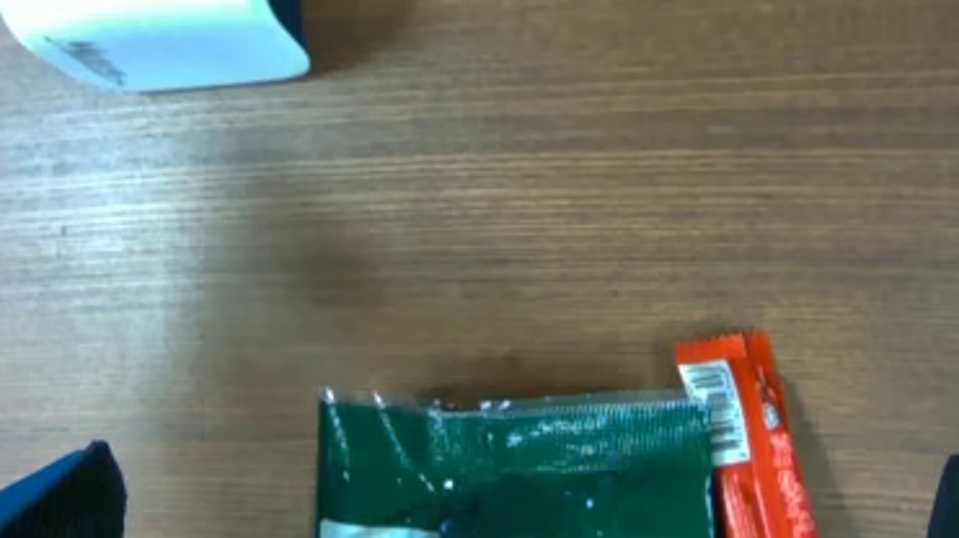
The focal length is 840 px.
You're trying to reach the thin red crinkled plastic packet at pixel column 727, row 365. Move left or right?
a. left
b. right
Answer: b
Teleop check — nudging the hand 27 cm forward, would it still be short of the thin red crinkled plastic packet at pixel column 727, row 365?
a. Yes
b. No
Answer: b
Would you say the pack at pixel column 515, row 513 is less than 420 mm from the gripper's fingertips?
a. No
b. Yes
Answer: b
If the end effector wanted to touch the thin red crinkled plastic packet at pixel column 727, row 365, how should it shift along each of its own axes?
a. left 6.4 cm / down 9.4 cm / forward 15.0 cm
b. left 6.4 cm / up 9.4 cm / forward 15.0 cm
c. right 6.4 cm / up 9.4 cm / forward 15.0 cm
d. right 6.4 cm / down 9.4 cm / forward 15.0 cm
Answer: d
